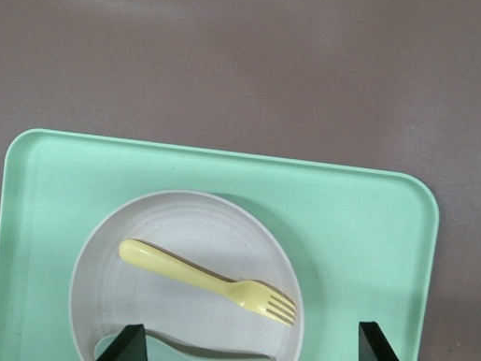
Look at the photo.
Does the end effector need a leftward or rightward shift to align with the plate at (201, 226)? Left.
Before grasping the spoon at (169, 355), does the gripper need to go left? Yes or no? Yes.
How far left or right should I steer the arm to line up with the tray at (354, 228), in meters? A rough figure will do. 0.07m to the right.
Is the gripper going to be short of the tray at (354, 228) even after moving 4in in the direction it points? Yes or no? Yes.
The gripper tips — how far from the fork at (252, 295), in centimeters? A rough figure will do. 13cm.
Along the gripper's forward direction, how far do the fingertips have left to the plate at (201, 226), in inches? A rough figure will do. 6in.
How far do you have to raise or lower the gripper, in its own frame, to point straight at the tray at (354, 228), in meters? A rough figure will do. 0.02m up.
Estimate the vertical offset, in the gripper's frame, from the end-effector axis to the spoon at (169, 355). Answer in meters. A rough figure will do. 0.09m down.
